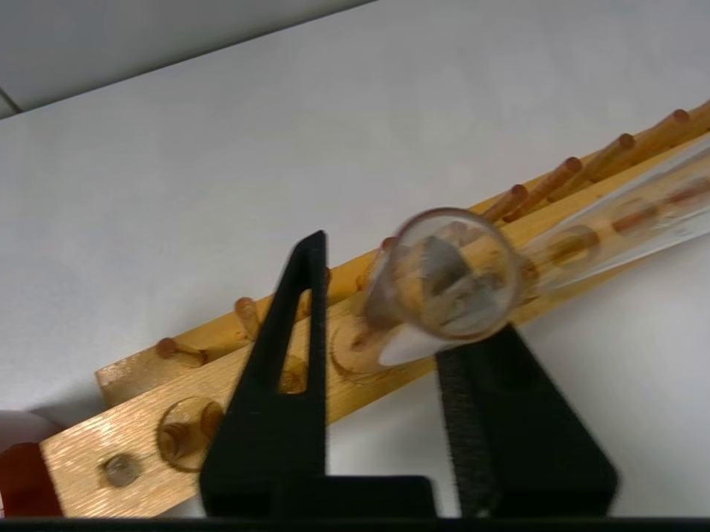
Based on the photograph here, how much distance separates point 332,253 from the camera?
0.837 ft

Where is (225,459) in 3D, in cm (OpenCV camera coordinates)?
(-1.9, 2.9, 7.0)

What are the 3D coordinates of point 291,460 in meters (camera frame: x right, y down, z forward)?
(-0.009, 0.029, 0.071)

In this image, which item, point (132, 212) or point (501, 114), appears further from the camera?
point (501, 114)

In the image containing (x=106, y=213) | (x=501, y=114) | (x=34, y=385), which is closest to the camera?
(x=34, y=385)

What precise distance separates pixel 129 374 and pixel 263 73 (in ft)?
0.605

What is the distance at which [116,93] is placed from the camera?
26.5 centimetres

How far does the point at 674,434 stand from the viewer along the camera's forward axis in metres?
0.253

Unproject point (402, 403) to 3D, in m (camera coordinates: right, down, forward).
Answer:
(0.023, 0.068, 0.239)

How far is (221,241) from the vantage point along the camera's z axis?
24.9 centimetres

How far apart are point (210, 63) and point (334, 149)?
3.62 inches

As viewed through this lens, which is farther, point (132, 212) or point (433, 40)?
point (433, 40)

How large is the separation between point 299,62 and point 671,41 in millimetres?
252

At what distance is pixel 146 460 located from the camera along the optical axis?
0.138 metres

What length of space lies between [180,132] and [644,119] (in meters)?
0.285

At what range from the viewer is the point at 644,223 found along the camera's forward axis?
183 millimetres

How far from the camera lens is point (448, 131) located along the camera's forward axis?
0.937 feet

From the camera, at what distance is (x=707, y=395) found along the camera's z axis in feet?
0.858

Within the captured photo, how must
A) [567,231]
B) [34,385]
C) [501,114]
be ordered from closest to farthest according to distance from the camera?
[567,231]
[34,385]
[501,114]

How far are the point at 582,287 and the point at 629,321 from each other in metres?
0.111

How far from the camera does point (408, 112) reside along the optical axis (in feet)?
0.937

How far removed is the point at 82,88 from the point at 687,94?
1.231 feet
